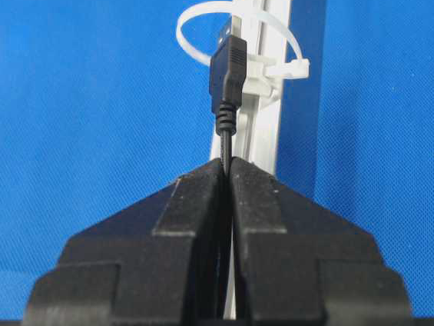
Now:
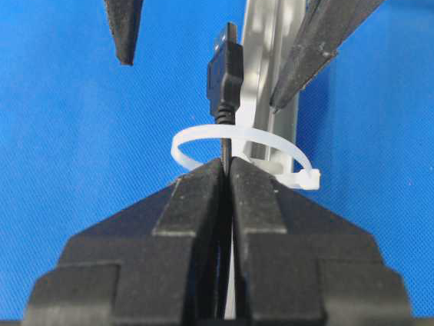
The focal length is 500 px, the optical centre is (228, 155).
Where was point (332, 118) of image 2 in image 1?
[323, 31]
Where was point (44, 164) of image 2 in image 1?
[60, 69]
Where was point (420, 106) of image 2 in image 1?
[404, 21]
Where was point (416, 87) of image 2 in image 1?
[401, 5]
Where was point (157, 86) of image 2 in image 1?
[162, 3]
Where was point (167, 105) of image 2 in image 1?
[172, 19]
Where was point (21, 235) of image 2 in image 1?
[41, 129]
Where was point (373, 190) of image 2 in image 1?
[359, 93]
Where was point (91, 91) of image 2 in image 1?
[101, 7]
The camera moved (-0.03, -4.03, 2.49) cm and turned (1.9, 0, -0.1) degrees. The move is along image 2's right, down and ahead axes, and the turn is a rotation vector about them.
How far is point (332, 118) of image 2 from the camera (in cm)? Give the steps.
In image 1: (323, 31)
Lens distortion: small
Corrected for the turn = (323, 31) rotated by (-1.9, 0, 0.1) degrees = (322, 49)
Disparity in y = 49 - 118 = -69 px
Pixels from centre = 49 - 155 = -106 px
Depth = (focal length · move down - pixels from centre · move ahead) / disparity = (500 · (-4.03) - (-106) · 2.49) / (-69) = (-2015 - (-263.94)) / (-69) = -1751.06 / (-69) = 25.4 cm
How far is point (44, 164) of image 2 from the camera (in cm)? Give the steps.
In image 1: (60, 69)
Lens distortion: small
Corrected for the turn = (60, 69) rotated by (-1.9, 0, 0.1) degrees = (61, 86)
Disparity in y = 86 - 164 = -78 px
Pixels from centre = 86 - 155 = -69 px
Depth = (focal length · move down - pixels from centre · move ahead) / disparity = (500 · (-4.03) - (-69) · 2.49) / (-78) = (-2015 - (-171.81)) / (-78) = -1843.19 / (-78) = 23.6 cm
